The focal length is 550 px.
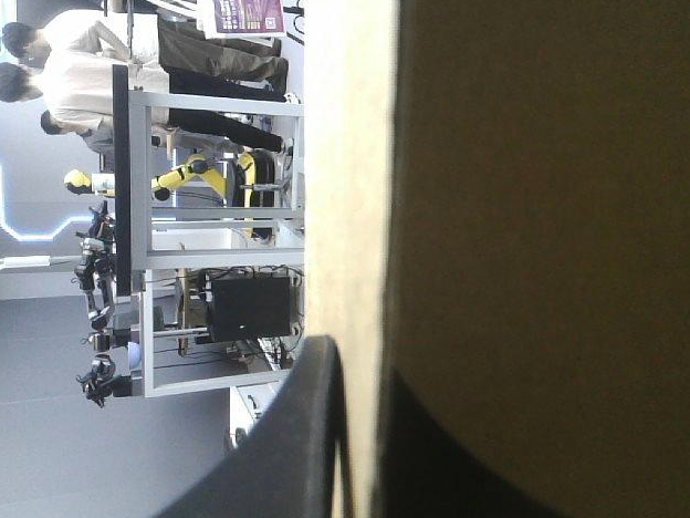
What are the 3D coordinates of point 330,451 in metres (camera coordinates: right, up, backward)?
(-0.002, -0.030, -0.088)

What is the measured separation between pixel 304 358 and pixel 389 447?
0.107 feet

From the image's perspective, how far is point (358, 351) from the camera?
9.8 centimetres

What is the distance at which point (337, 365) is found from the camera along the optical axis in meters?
0.106

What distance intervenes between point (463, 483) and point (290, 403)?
32 millimetres

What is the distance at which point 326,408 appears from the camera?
0.089m

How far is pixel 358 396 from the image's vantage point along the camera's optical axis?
0.095 m

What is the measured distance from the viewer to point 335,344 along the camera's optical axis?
11.1 centimetres

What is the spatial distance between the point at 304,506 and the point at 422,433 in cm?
2.4

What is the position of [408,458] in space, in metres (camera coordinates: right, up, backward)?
(0.008, -0.026, -0.074)

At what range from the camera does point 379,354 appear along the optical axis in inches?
3.55

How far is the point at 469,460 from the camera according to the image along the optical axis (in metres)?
0.074

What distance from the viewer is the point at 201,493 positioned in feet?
0.219

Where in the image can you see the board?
(544, 216)
